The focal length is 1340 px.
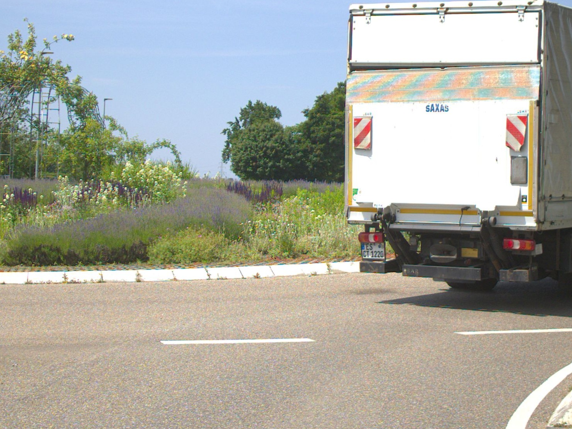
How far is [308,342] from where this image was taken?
509 inches

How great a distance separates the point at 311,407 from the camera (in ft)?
30.1

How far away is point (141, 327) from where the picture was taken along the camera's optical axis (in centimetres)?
1383

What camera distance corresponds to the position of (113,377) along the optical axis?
34.0 feet

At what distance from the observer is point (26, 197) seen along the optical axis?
22.4 meters

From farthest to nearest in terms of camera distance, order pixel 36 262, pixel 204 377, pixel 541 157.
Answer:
pixel 36 262 > pixel 541 157 > pixel 204 377

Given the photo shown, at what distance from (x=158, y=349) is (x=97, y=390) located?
2421 millimetres

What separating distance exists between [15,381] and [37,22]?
67.4ft

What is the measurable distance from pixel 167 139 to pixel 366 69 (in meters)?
12.7

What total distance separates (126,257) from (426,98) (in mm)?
6301

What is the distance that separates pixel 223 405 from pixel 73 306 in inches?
277

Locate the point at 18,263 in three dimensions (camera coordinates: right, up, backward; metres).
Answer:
(-3.93, -0.71, -19.69)

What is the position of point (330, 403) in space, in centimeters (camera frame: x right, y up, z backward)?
(31, -131, -933)

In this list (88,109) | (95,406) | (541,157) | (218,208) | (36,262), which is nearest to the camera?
(95,406)

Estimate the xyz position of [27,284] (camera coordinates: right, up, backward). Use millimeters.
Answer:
(-3568, -957, -18458)

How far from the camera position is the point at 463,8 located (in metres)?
15.3

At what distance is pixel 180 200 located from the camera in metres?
25.2

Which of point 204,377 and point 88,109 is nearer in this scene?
point 204,377

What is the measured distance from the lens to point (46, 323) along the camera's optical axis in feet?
46.1

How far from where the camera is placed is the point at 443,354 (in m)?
12.1

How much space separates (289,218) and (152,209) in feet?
10.6

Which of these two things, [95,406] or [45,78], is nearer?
[95,406]
